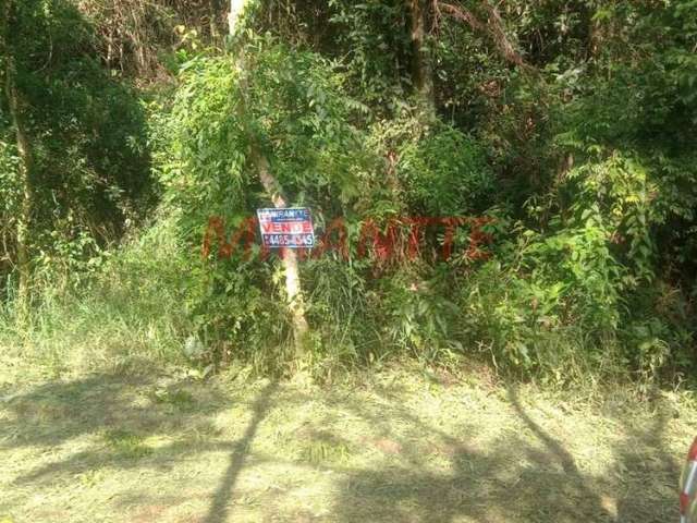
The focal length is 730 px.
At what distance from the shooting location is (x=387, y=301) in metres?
5.09

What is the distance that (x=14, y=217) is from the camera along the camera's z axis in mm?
6426

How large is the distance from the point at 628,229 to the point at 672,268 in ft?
3.51

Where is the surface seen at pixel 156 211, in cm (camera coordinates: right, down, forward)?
(-181, -47, 685)

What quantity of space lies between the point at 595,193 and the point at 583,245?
1.17ft

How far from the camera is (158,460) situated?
3891 millimetres

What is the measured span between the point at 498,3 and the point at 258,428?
14.0 feet

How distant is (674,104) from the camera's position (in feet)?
15.0

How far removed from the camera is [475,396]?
15.7 ft

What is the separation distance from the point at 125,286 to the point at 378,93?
8.84 feet

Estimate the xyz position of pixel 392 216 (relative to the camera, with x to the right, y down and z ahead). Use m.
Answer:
(0.32, -0.32, 5.21)

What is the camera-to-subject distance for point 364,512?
134 inches

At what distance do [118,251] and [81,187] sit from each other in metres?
0.75

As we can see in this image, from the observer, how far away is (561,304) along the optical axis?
4918 millimetres

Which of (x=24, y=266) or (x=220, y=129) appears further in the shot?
(x=24, y=266)

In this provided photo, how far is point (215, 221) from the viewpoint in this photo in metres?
4.75

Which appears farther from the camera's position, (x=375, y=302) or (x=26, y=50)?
(x=26, y=50)

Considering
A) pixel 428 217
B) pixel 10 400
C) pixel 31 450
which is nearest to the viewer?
pixel 31 450

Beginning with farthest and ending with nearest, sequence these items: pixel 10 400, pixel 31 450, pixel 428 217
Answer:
pixel 428 217, pixel 10 400, pixel 31 450

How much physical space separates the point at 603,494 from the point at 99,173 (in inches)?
217

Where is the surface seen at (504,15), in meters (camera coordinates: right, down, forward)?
(1.40, -2.19, 6.48)

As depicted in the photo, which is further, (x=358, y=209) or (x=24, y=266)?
(x=24, y=266)

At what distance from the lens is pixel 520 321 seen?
4848 mm
